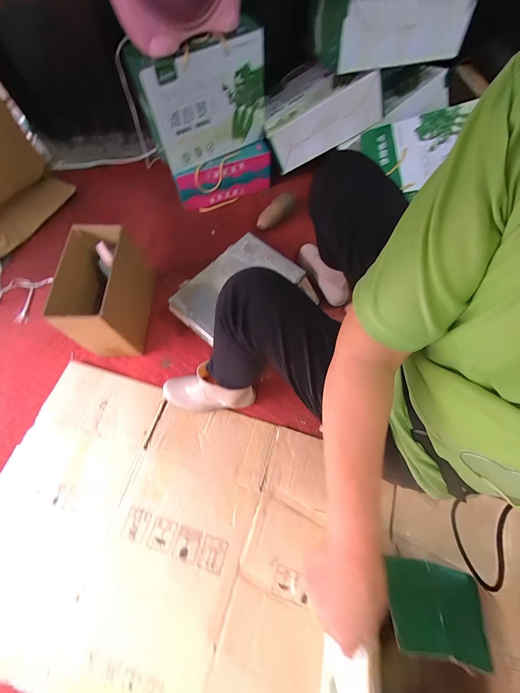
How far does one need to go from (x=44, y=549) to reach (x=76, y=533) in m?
0.073

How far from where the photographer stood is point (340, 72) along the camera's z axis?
76.2 cm

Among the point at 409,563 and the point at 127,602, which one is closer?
the point at 409,563

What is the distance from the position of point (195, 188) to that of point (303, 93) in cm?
47.3

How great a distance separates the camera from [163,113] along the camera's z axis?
0.774 meters

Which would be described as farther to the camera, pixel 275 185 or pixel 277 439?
pixel 275 185

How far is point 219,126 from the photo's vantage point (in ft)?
2.853

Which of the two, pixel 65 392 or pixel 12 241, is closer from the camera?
pixel 65 392

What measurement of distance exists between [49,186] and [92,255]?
68.1 centimetres

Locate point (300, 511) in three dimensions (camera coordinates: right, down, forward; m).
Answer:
(0.095, 0.391, 0.656)

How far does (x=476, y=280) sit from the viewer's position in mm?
185

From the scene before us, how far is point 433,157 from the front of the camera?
785mm

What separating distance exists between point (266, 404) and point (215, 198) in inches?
30.72

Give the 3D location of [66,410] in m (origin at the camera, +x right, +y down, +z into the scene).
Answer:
(-0.505, 0.168, 0.722)

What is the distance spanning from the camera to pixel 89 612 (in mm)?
582

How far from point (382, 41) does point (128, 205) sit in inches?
37.75

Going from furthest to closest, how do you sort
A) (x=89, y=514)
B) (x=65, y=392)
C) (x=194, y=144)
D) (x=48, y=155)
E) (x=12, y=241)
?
(x=48, y=155)
(x=12, y=241)
(x=194, y=144)
(x=65, y=392)
(x=89, y=514)

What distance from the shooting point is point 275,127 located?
2.921 ft

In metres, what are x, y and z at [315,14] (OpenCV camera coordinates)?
(0.150, -0.894, 0.746)

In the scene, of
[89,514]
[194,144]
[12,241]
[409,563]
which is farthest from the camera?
[12,241]

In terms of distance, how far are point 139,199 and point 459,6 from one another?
110.5cm

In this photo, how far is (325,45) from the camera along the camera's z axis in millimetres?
765

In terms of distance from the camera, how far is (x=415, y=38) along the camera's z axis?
2.469ft
